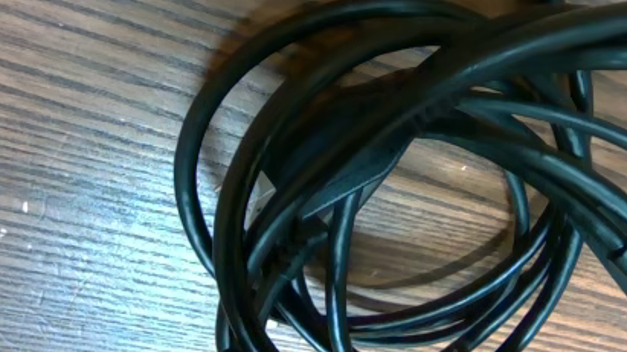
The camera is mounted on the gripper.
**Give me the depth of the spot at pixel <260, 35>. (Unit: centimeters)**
11.0 centimeters

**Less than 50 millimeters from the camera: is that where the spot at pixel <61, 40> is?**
No

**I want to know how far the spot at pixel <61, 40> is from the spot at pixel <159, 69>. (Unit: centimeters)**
2.0 centimeters

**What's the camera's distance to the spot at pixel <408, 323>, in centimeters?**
14.1 centimeters

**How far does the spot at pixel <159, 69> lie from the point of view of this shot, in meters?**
0.115 meters

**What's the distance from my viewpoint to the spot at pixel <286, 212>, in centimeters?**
10.1 centimeters

